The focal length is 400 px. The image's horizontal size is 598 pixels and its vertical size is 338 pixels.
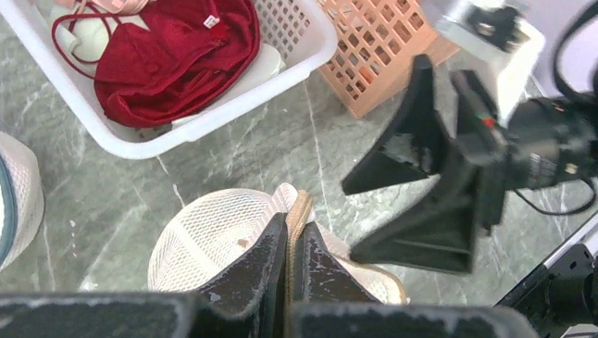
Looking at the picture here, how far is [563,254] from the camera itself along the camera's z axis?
0.549 metres

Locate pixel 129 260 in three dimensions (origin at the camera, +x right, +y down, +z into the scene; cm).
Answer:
(-16.6, 9.0, 39.4)

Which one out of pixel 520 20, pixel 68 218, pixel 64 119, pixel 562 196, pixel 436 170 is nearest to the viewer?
pixel 520 20

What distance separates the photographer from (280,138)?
48.7 centimetres

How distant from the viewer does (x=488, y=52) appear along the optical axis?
19.7 cm

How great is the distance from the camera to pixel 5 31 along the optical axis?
433 mm

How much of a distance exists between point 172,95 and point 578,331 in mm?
587

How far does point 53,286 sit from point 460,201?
1.181ft

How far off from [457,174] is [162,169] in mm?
325

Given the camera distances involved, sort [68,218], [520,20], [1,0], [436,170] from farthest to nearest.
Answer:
1. [68,218]
2. [1,0]
3. [436,170]
4. [520,20]

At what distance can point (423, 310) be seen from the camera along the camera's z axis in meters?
0.033

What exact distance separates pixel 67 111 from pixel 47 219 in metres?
0.115

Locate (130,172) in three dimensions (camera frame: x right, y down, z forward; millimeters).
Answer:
(-176, 4, 422)

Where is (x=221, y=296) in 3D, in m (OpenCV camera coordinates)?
(-0.015, 0.024, 0.076)

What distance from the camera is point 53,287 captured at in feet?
1.209

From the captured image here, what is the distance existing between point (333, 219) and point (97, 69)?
0.299m

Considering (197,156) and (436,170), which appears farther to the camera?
(197,156)

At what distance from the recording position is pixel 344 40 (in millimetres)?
466

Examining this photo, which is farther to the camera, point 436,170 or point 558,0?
point 558,0

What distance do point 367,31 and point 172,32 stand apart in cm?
21.5

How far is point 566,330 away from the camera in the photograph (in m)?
0.506

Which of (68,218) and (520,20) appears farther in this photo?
(68,218)

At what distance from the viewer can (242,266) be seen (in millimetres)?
94
